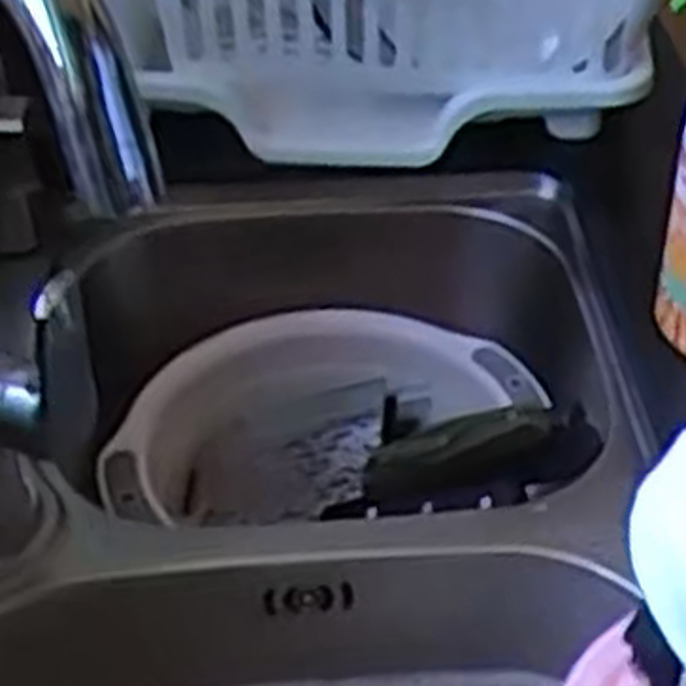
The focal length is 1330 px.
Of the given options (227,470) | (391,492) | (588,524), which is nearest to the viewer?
(588,524)

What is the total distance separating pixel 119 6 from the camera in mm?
813

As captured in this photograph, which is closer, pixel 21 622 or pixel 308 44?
pixel 21 622

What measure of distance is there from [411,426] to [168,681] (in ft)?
0.689

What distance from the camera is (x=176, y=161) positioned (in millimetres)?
850

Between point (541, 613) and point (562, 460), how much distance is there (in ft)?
0.292

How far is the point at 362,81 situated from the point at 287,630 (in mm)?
359

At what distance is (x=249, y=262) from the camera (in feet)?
3.024

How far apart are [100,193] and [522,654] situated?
1.294ft

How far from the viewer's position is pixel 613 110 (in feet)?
2.816

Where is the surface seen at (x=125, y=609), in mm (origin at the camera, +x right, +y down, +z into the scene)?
(-106, 130, 647)

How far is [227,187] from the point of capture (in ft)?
2.795

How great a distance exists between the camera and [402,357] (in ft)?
2.879

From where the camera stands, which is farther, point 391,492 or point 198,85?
point 198,85

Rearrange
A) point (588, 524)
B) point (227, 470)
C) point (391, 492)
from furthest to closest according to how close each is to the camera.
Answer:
point (227, 470), point (391, 492), point (588, 524)

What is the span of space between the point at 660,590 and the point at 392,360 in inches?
24.65

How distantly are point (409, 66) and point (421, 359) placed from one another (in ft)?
0.605

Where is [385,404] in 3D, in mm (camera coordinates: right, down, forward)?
(25, 37, 791)

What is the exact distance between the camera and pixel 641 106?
856mm

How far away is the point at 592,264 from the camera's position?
0.869 meters

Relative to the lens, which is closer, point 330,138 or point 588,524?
point 588,524

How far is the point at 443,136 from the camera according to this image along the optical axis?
859 mm

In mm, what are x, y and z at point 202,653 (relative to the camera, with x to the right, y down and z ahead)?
(-71, 157, 670)
